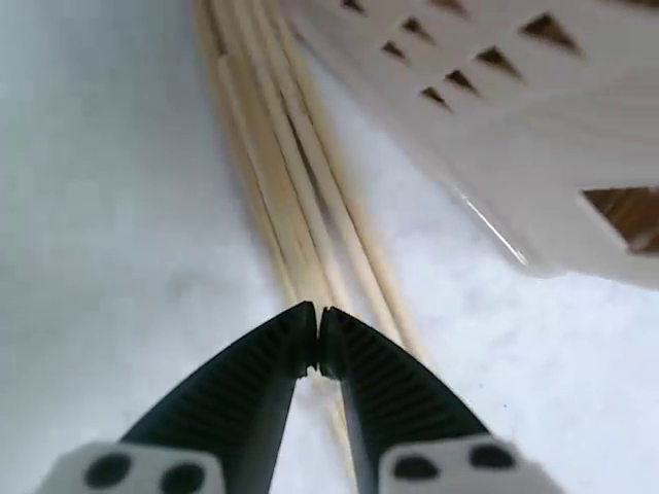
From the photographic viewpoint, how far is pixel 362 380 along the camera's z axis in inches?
3.96

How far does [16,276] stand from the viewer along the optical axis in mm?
136

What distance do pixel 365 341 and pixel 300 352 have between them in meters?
0.017

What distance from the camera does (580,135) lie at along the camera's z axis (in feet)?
0.288

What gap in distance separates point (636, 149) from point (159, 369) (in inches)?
5.39

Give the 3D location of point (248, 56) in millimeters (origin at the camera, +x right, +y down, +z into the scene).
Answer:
(-28, -59, 143)

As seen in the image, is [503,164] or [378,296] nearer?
[503,164]

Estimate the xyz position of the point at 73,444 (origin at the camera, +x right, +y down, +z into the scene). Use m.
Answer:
(-0.081, 0.060, 0.141)

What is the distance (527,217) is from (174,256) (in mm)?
106

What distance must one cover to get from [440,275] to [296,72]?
8.2 cm

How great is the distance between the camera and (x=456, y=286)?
16.1 cm

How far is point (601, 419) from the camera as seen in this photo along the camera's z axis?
0.175 m

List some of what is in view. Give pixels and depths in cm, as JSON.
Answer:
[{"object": "basket", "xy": [535, 154], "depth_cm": 10.4}]

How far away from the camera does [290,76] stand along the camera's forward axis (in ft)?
0.476

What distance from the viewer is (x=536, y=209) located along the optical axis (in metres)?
0.125

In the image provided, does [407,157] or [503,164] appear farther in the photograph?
[407,157]

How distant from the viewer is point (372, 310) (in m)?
0.156
